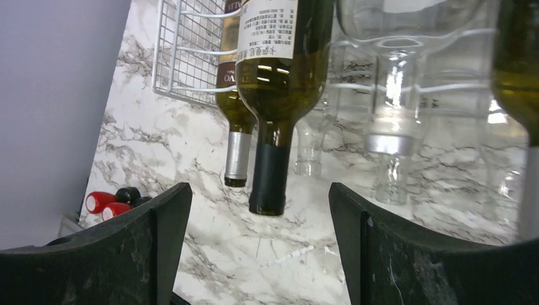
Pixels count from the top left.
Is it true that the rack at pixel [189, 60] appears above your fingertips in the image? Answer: Yes.
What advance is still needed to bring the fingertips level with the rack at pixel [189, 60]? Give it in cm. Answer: About 32.7 centimeters, forward only.
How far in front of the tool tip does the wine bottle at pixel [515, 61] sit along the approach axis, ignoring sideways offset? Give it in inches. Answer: 2.3 inches along the approach axis.
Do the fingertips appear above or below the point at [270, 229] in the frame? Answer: In the frame, the fingertips are above the point at [270, 229].
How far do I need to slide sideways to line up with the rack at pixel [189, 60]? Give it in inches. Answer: 5.0 inches left, roughly.
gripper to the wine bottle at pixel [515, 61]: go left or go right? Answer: Right, I think.
